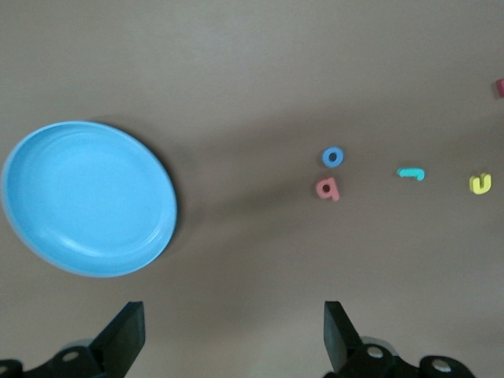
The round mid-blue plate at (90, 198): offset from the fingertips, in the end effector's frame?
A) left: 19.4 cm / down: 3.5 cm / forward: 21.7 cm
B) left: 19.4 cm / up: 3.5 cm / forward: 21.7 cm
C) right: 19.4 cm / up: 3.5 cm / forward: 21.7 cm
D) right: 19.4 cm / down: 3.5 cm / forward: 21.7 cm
B

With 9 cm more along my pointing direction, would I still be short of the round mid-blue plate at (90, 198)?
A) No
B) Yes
B

